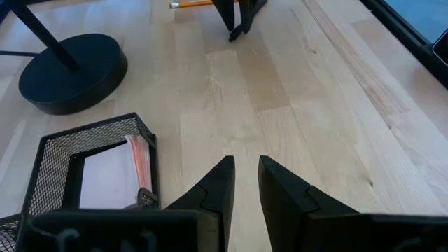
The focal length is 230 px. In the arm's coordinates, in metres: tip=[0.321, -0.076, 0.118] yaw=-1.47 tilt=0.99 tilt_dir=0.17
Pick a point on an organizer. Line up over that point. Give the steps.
Organizer: pixel (92, 168)
Spot straight below the gripper: (252, 227)
Error right in the picture ≈ -0.176 m
Error up in the picture ≈ 0.066 m
Picture right, in the arm's axes = (cos(yaw), sin(yaw)) = (cos(-1.47), sin(-1.47)) = (0.101, -0.995)
Picture up, in the arm's axes = (-sin(yaw), cos(yaw)) = (0.995, 0.101)
Move = error right × picture right + error up × picture up = -0.176 × (0.101, -0.995) + 0.066 × (0.995, 0.101) = (0.048, 0.182) m
New position = tip + move = (0.321, -0.076) + (0.048, 0.182) = (0.369, 0.106) m
Distance to move = √(0.048² + 0.182²) = 0.188 m
Already lined up (within 0.02 m)? 0.188 ≥ 0.02, so no
